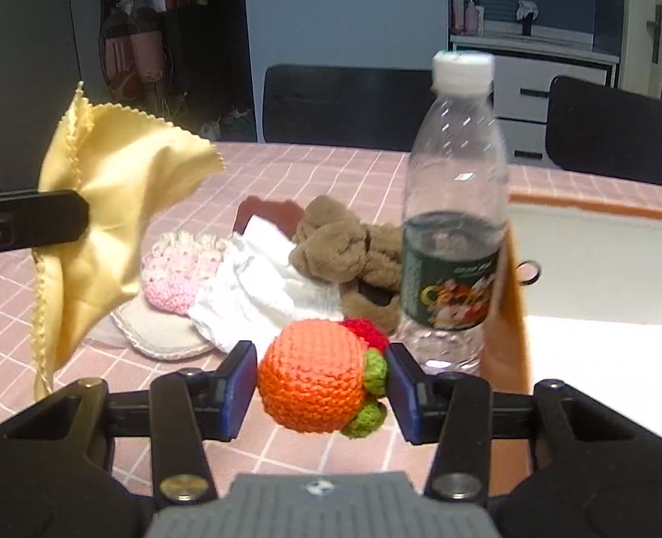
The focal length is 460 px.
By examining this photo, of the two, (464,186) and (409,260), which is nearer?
(464,186)

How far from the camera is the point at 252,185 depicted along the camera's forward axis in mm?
629

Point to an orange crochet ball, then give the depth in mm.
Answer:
(311, 377), 144 mm

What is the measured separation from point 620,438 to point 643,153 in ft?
2.495

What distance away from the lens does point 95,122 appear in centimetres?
14.0

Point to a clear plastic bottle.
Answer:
(457, 222)

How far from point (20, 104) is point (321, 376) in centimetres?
254.3

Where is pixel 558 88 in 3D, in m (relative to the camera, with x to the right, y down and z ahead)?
(0.391, -0.304, 0.687)

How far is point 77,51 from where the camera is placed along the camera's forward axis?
7.186ft

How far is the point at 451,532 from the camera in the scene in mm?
50

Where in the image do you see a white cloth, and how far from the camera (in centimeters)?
(256,293), 34.0 centimeters

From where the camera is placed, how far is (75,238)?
136 mm

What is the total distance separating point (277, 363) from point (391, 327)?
0.728 ft

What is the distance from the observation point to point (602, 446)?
0.220 ft

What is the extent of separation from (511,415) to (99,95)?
2974 mm

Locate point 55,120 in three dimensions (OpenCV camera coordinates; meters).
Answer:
(-1.533, -0.809, 2.170)

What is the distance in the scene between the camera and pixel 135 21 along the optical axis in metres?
2.467

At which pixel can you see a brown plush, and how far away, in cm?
(348, 247), 34.7 cm

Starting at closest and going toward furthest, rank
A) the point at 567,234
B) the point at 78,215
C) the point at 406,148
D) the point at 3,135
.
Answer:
the point at 78,215, the point at 567,234, the point at 406,148, the point at 3,135

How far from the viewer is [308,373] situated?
14.5 centimetres

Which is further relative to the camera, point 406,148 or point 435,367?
point 406,148
